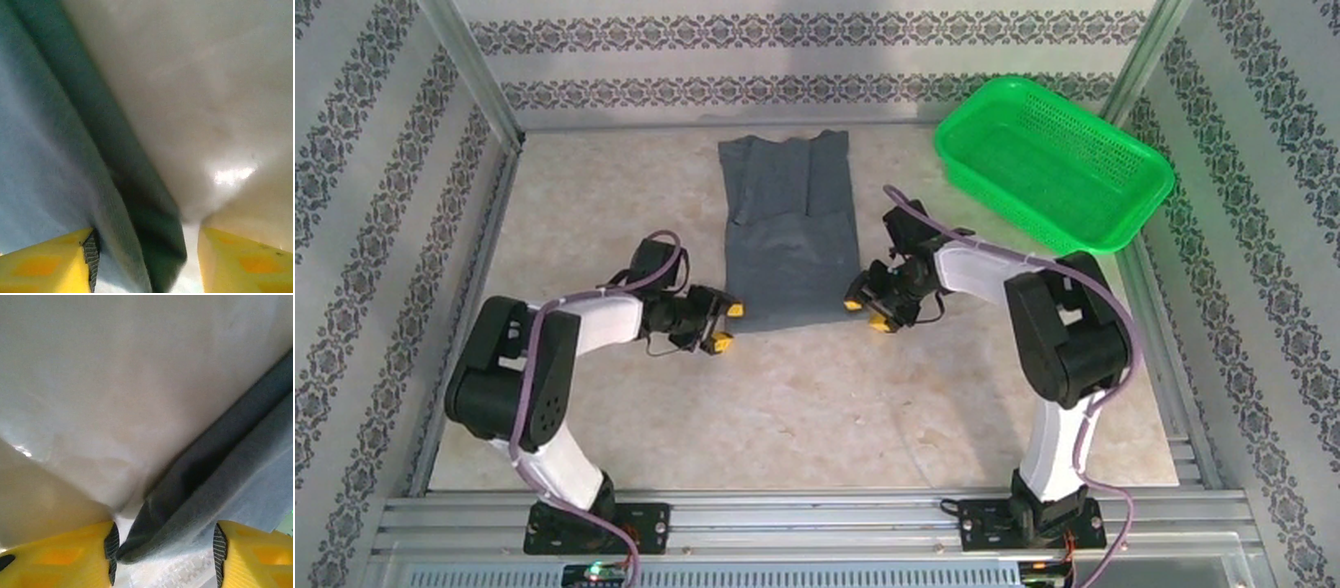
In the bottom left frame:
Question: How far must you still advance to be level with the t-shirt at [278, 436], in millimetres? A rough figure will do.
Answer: 6 millimeters

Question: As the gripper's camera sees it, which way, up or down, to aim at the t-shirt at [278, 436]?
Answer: up

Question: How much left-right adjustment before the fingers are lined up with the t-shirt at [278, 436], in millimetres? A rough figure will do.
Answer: right: 38 millimeters

